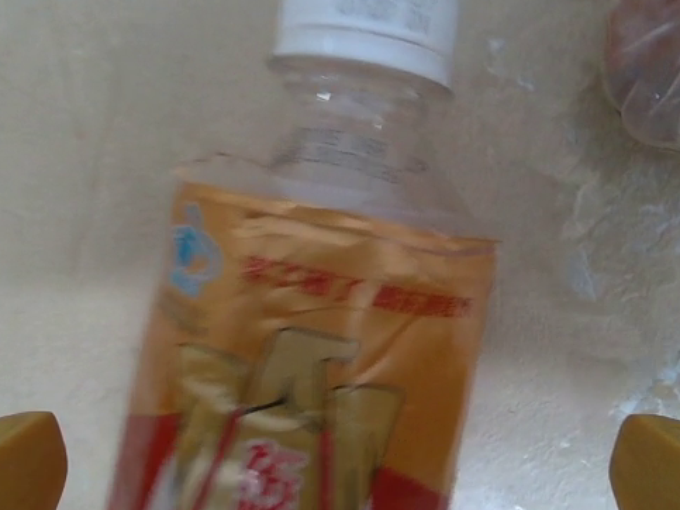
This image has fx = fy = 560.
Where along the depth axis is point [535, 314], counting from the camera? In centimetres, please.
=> 12.3 centimetres
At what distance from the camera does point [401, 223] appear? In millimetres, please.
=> 80 millimetres
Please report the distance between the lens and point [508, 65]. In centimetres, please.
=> 11.8 centimetres
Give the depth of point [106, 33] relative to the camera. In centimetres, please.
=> 13.5 centimetres
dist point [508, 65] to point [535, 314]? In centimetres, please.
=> 5.5 centimetres
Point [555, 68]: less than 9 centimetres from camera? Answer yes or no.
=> no
